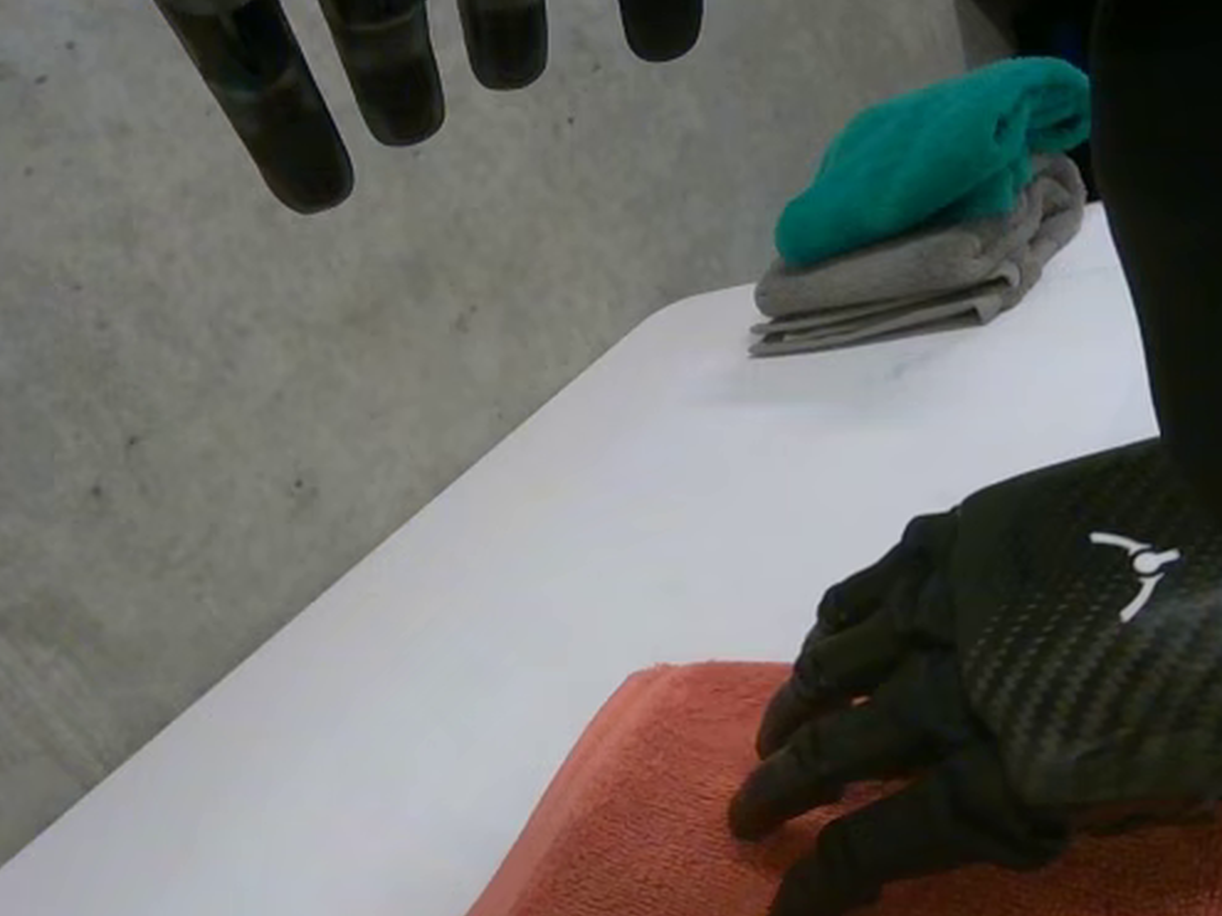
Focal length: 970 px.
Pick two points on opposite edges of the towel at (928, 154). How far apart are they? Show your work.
True span ~ 8.9 cm
Edge pixels: (908, 96), (951, 219)
Apparent span = sqrt((951 - 908)**2 + (219 - 96)**2) = 130 px
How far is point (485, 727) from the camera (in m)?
0.462
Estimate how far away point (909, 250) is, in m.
0.631
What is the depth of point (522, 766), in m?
0.422
